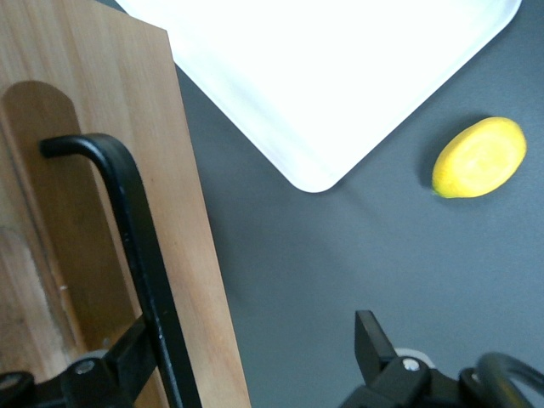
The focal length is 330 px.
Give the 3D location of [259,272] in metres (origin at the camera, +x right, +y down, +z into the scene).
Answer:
(-0.022, 0.090, 0.431)

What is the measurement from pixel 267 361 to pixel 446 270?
0.275 metres

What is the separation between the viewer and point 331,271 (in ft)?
1.308

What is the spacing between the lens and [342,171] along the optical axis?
355 mm

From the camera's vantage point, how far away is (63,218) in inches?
4.98

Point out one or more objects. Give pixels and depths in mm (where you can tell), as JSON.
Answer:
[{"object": "thin black wire handle", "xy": [140, 255]}, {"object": "dark table", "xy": [340, 272], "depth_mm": 396}, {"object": "lemon", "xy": [478, 158], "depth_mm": 281}, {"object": "pale tray", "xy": [340, 76], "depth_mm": 332}]

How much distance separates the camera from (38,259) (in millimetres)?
116

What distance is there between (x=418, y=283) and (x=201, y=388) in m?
0.272

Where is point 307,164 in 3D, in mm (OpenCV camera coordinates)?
(35, -44, 367)

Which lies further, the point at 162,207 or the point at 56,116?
the point at 162,207

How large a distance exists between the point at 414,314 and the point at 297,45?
328 mm

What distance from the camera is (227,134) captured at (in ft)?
1.282

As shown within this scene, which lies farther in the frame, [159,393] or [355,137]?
[355,137]

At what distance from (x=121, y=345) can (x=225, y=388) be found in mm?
129

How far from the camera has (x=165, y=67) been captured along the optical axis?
19.6 cm

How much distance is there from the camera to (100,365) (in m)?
0.097

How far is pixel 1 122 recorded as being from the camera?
11.1cm
